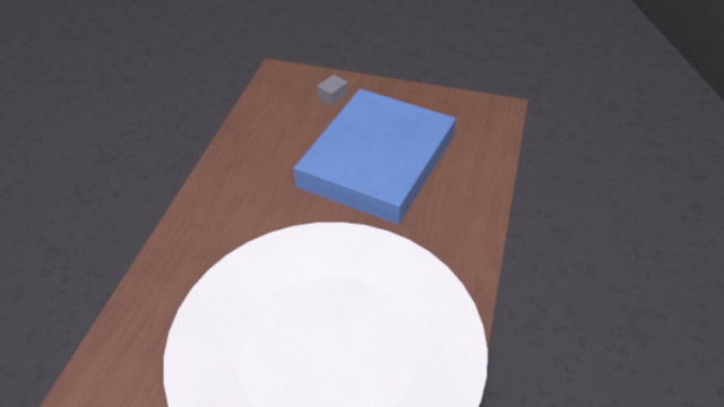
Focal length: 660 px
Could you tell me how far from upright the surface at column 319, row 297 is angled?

90 degrees

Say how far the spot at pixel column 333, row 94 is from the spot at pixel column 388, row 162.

0.139 meters

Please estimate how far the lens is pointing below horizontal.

47 degrees

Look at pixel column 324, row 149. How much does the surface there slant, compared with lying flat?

0 degrees

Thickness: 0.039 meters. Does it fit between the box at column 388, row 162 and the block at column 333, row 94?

no

